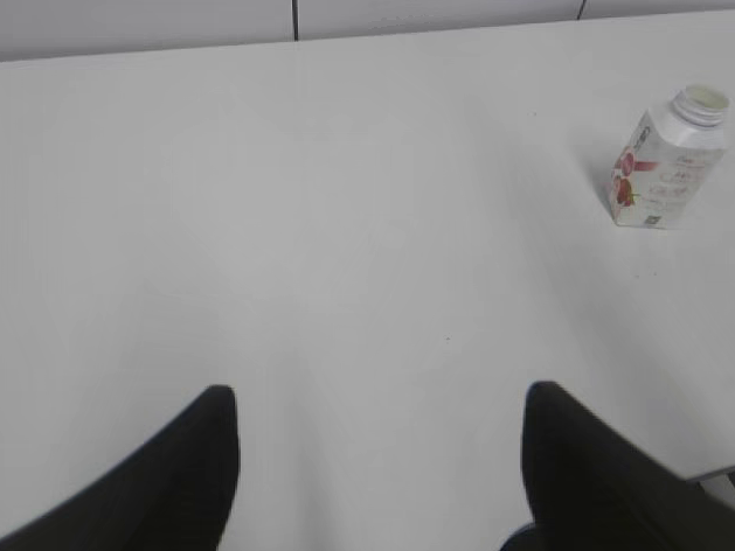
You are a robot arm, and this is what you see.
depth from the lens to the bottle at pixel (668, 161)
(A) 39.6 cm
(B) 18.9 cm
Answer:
A
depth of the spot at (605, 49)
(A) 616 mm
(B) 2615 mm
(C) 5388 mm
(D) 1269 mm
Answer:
A
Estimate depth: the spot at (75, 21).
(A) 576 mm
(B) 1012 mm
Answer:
A
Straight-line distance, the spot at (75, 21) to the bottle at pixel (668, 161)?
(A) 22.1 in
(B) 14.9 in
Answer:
A
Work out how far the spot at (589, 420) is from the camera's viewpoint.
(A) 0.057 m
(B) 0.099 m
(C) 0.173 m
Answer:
B
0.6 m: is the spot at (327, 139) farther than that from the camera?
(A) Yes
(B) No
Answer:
B
